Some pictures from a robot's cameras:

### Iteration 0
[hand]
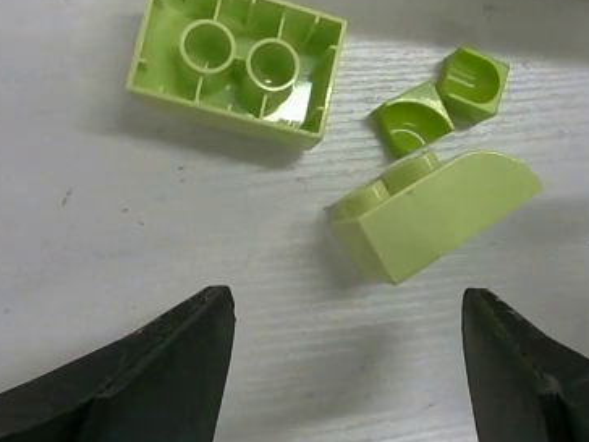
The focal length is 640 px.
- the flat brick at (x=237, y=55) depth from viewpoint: 0.160 m.
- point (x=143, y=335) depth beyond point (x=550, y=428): 0.040 m.

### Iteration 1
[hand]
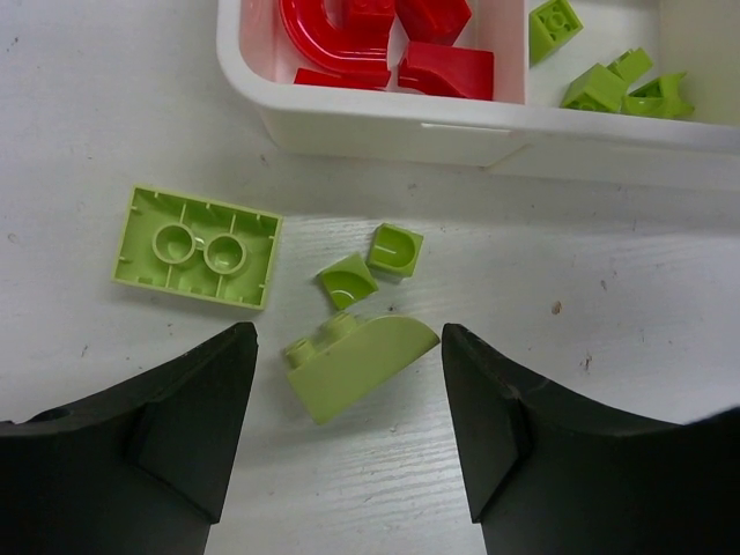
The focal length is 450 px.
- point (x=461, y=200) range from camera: 0.182 m.
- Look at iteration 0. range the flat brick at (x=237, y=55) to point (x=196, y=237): 0.049 m.
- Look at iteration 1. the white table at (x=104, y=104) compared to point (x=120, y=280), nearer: Point (x=120, y=280).
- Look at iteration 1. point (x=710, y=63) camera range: 0.172 m.
